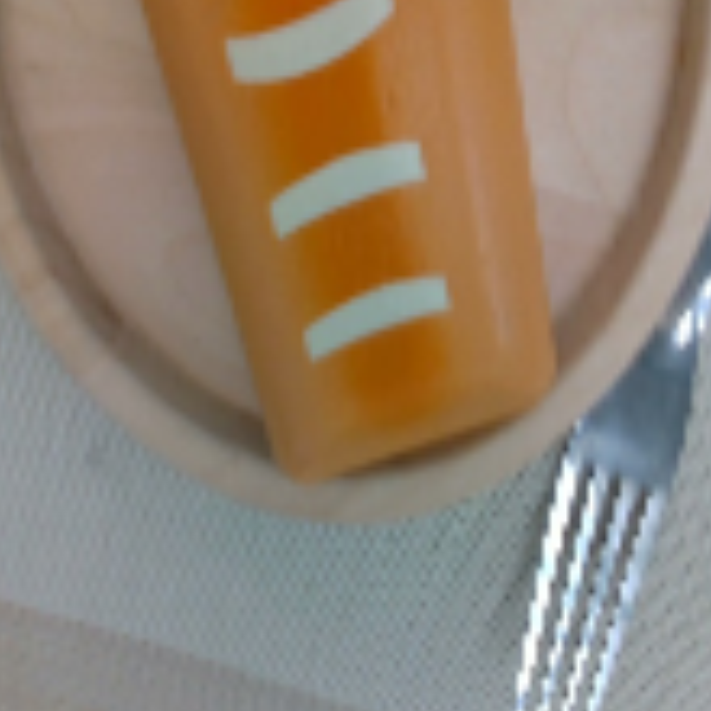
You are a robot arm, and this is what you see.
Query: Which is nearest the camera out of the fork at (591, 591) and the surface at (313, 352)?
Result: the surface at (313, 352)
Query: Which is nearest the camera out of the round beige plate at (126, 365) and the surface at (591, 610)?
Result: the round beige plate at (126, 365)
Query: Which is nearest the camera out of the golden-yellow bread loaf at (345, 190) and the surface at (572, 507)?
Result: the golden-yellow bread loaf at (345, 190)
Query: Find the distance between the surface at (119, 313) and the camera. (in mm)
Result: about 136 millimeters
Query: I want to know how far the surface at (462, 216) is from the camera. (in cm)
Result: about 10.9 centimeters
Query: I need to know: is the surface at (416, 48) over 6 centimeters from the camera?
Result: yep
